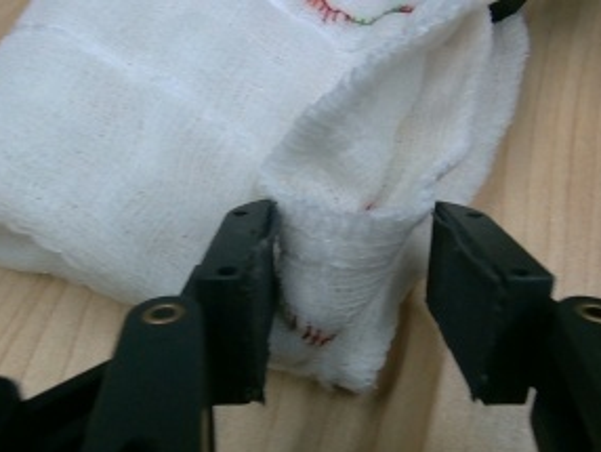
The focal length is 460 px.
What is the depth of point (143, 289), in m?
0.097
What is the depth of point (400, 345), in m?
0.107
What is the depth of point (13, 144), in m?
0.094
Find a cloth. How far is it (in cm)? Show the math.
Pixel: (150, 112)
Edge pixels: (1, 45), (431, 203)
Span in the image = sqrt((431 - 1)^2 + (203 - 45)^2) = 458 px
Real span ≈ 10.5 cm
Distance from the camera = focal length * real span / span in the image = 460 * 10.5 / 458 = 10.5 cm
